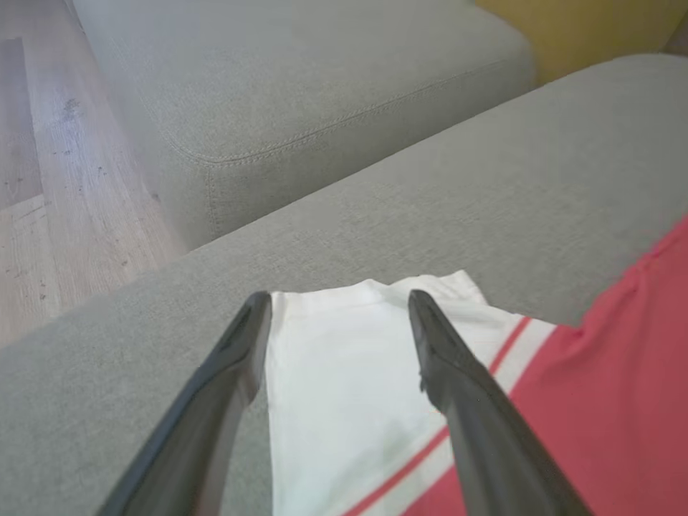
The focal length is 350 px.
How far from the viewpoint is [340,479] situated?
14.1 cm

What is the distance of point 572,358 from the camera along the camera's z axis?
0.159m

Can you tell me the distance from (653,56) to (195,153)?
583 mm

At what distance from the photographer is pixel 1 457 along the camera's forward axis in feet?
0.505

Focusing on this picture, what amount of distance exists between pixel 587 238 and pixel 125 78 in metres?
0.577

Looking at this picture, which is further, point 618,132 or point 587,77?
point 587,77

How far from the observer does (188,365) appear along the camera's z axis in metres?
0.179

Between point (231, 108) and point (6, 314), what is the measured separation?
0.631 meters

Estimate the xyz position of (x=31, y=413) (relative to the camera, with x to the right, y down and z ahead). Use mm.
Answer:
(-164, 81, 170)

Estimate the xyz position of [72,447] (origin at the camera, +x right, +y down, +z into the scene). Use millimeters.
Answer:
(-130, 90, 155)

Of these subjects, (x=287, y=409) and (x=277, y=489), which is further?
(x=287, y=409)

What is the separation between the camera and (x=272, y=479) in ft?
0.468

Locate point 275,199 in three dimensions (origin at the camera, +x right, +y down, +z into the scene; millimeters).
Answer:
(-74, -63, 381)

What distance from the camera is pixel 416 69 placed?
43.6 cm

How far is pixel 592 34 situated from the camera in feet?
1.677

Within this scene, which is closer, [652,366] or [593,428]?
[593,428]

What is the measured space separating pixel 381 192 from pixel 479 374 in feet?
0.702

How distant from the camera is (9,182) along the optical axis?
33.44 inches

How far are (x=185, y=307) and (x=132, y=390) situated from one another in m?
0.055

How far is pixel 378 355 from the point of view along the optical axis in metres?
0.173

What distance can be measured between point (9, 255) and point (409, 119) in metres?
0.853

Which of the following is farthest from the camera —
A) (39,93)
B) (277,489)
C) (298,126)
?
(39,93)

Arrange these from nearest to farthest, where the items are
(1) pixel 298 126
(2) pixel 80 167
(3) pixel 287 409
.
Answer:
1. (3) pixel 287 409
2. (1) pixel 298 126
3. (2) pixel 80 167
